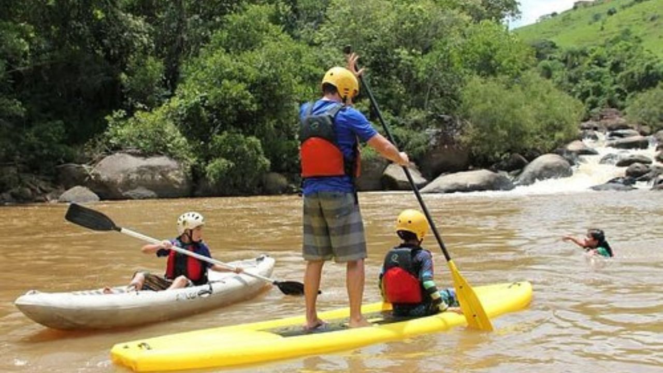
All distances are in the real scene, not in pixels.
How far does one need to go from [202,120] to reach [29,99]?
544 centimetres

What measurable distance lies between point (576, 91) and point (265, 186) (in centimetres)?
2841

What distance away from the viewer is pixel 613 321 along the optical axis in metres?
4.84

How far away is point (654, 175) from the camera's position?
68.8 feet

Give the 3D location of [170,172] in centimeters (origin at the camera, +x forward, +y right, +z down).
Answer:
(1959, -427, -38)

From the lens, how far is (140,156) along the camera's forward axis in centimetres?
1988

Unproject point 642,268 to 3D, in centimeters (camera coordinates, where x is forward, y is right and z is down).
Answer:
(708, 297, 79)

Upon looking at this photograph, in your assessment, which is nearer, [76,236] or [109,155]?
[76,236]

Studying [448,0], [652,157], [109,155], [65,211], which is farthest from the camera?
[448,0]

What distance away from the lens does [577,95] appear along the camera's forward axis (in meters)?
43.5

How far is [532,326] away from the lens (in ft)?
15.8

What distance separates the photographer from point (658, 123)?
3172 cm

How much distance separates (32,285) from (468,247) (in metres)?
4.91

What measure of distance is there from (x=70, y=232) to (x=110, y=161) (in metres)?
8.48

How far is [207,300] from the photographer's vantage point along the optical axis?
551 cm

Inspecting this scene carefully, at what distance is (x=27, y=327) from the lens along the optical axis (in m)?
5.06

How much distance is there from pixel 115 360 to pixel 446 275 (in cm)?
382

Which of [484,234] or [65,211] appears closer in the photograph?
[484,234]

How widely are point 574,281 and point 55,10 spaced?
62.0 ft

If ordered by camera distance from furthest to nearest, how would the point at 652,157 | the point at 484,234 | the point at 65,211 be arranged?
the point at 652,157 > the point at 65,211 > the point at 484,234

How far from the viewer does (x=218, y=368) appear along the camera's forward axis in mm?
3900

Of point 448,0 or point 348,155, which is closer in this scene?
point 348,155

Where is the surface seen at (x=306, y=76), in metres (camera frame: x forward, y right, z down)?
(23.89, -0.81, -3.55)
